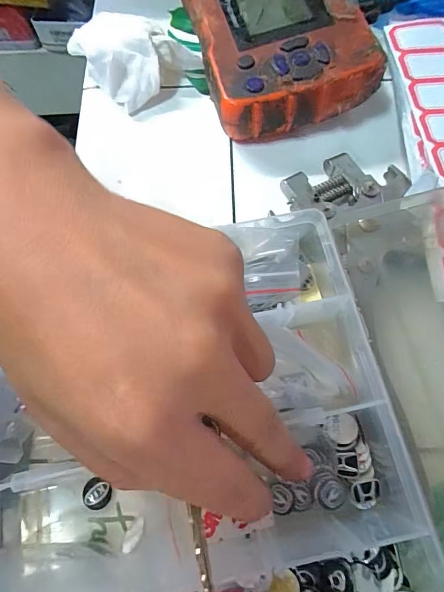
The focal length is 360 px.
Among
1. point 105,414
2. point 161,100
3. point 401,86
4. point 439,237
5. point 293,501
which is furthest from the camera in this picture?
point 161,100

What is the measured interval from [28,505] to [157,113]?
23.7cm

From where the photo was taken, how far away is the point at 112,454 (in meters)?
0.088

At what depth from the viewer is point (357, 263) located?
0.187m

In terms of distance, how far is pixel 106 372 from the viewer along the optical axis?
86mm

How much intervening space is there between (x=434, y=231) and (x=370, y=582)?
0.519 ft

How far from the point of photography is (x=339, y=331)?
6.22 inches

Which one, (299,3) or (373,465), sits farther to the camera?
(299,3)

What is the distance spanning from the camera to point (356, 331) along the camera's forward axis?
0.157 metres

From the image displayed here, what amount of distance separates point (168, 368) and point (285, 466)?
0.250 feet

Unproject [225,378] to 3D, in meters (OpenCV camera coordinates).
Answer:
(0.001, 0.022, 0.095)

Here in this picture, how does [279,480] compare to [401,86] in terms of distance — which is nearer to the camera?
[279,480]

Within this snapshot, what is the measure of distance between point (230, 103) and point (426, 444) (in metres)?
0.204

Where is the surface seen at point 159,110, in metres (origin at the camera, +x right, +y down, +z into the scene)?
(-0.042, -0.126, 0.246)

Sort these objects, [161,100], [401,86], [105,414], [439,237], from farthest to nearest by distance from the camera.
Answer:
[161,100] → [401,86] → [439,237] → [105,414]

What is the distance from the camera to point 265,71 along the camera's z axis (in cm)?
20.5

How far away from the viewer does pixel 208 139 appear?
0.870 ft

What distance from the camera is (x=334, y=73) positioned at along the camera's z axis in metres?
0.200

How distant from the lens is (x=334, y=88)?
0.664 feet

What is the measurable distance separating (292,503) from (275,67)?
0.736 feet

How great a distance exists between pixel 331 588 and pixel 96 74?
30.1cm

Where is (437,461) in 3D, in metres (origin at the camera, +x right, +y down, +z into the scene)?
(0.102, 0.078, 0.171)
